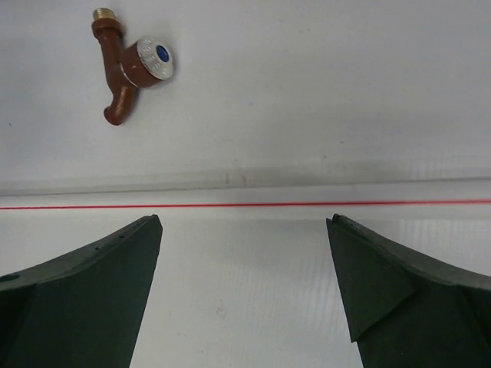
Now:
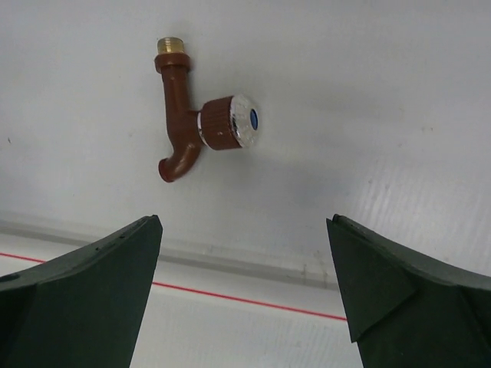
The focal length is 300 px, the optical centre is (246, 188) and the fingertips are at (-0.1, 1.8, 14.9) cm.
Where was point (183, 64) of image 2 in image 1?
[112, 26]
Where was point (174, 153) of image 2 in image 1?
[113, 100]
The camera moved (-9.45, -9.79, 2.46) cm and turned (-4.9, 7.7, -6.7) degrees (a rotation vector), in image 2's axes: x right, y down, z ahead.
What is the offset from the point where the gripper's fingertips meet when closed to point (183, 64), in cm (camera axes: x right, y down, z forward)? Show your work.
Match in image 1: (112, 26)
Lens distortion: small
Corrected for the turn = (112, 26) rotated by (4.9, -7.7, 6.7) degrees = (76, -42)
Disparity in x = 76 − 183 = -107 px
Pixels from centre = 76 − 246 = -170 px
Depth = (focal length × move right − pixels from centre × move ahead) ÷ disparity = (300 × (-9.45) − (-170) × 2.46) ÷ (-107) = (-2835 − (-418.2)) ÷ (-107) = -2416.8 ÷ (-107) = 22.6 cm
Right of the camera = (x − centre x) × depth ÷ focal length = (183 − 246) × 22.6 ÷ 300 = -4.7 cm
Down from the camera = (y − centre y) × depth ÷ focal length = (64 − 188) × 22.6 ÷ 300 = -9.3 cm
From the fingertips = (right, down, depth) − fingertips = (-4.7, -9.3, 22.6) − (-0.1, 1.8, 14.9) = (-4.6, -11.1, 7.7) cm
Between the fingers? no
